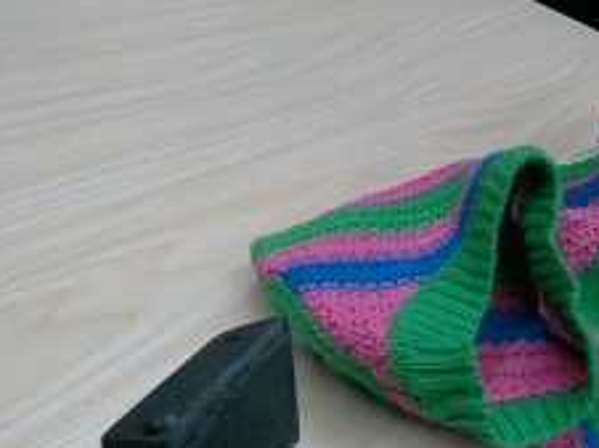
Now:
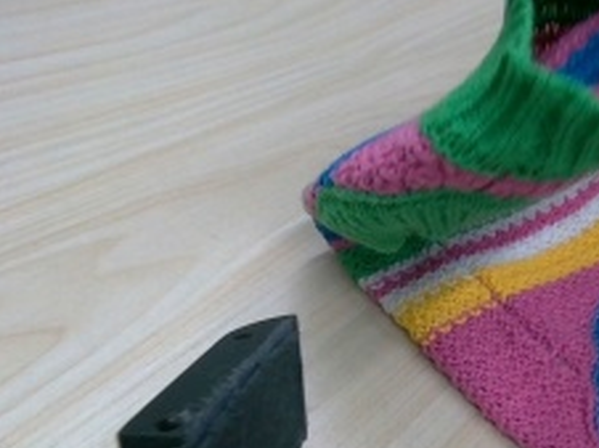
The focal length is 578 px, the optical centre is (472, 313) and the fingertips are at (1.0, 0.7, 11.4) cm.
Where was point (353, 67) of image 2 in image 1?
[377, 105]
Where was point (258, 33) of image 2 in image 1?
[294, 75]
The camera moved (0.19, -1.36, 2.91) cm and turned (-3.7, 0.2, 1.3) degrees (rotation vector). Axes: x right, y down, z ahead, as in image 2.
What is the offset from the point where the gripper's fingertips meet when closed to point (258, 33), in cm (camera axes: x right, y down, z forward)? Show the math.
Match in image 1: (294, 75)
Lens distortion: small
With the camera's turn undone = (294, 75) rotated by (3.7, -0.2, -1.3) degrees = (281, 34)
Shift in x = 281 - 258 = 23 px
Pixels from centre = 281 - 472 = -191 px
Depth = (focal length × move right - pixels from centre × move ahead) / shift = (578 × 0.19 - (-191) × 2.91) / 23 = (109.82 - (-555.81)) / 23 = 665.63 / 23 = 28.9 cm
Right of the camera ≈ -10.8 cm
Down from the camera ≈ -14.2 cm
From the fingertips = (right, down, depth) - fingertips = (-10.8, -14.2, 28.9) - (1.0, 0.7, 11.4) = (-11.8, -14.9, 17.5) cm
Is that point where the fingertips would close? no
